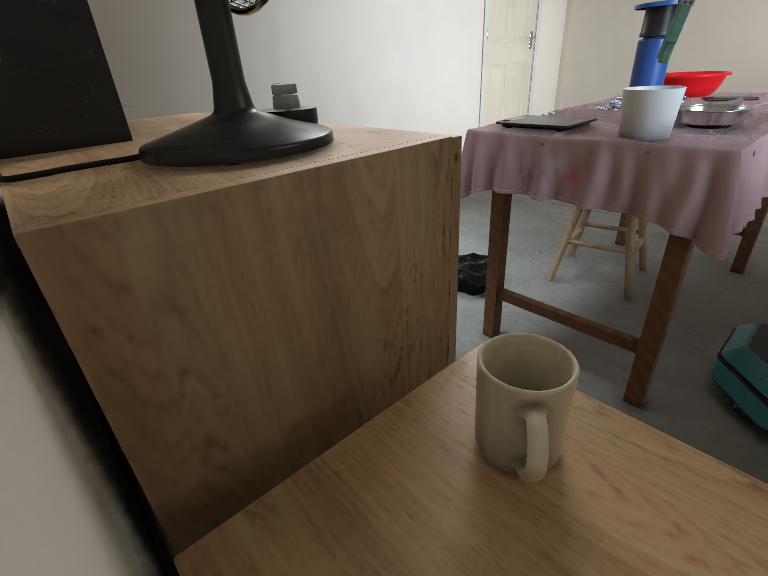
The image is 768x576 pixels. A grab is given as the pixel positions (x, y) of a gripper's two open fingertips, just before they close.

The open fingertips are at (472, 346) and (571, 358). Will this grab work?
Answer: No

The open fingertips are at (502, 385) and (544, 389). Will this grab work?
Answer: No

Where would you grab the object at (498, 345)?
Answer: [[468, 387], [582, 406]]

